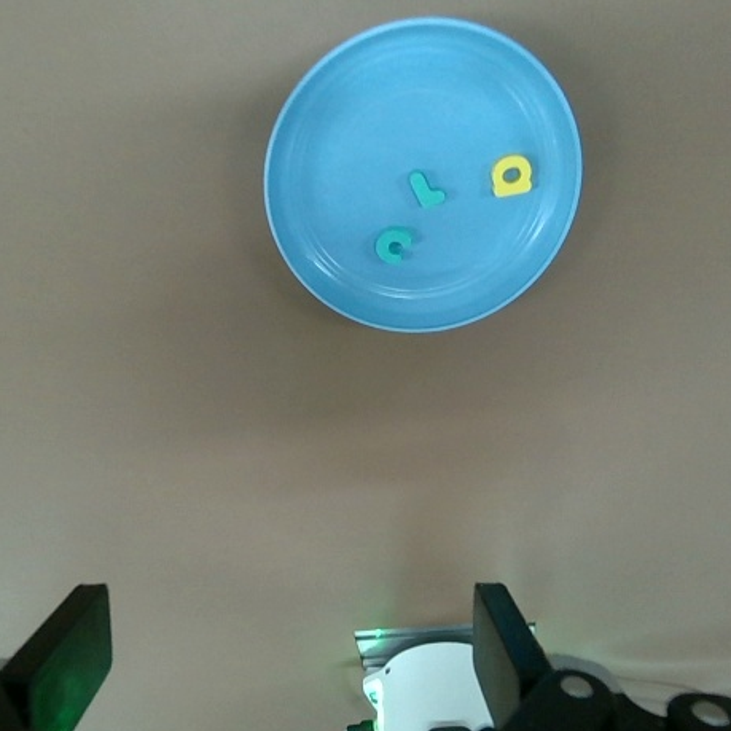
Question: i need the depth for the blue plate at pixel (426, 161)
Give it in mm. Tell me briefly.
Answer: Around 392 mm.

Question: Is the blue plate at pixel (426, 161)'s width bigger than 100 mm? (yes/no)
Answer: Yes

